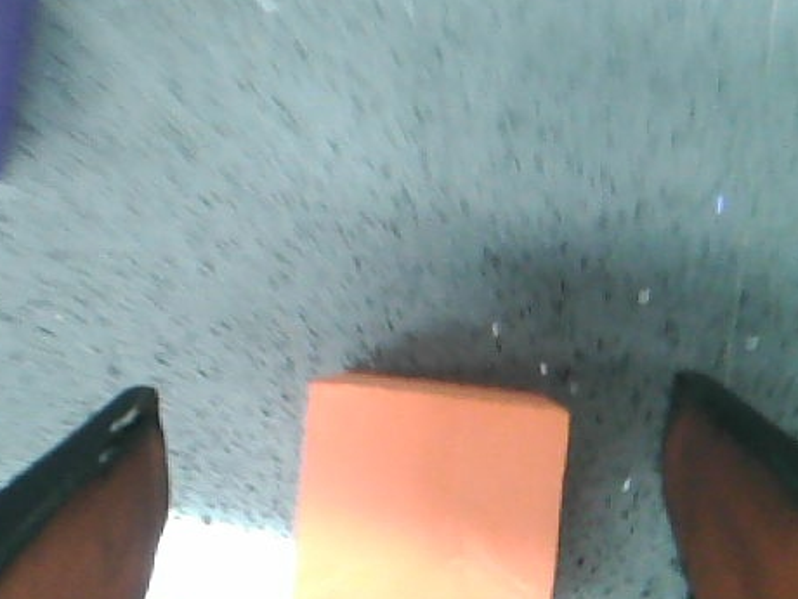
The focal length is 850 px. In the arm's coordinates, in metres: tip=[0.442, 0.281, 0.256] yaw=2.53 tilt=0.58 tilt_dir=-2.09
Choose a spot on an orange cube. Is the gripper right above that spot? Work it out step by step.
Orange cube: pixel (427, 521)
Spot straight below the gripper: (454, 429)
Gap right in the picture ~ -0.007 m
Gap up in the picture ~ -0.020 m
Picture right, in the arm's axes = (cos(yaw), sin(yaw)) = (cos(2.53), sin(2.53)) = (-0.819, 0.574)
Picture up, in the arm's axes = (-sin(yaw), cos(yaw)) = (-0.574, -0.819)
Move = gap right * picture right + gap up * picture up = -0.007 * (-0.819, 0.574) + (-0.020) * (-0.574, -0.819) = (0.017, 0.012) m
New position = tip + move = (0.442, 0.281) + (0.017, 0.012) = (0.459, 0.293) m
Length of the move = sqrt(0.017**2 + 0.012**2) = 0.021 m
Lined up (within 0.02 m)? 0.021 >= 0.02, so no
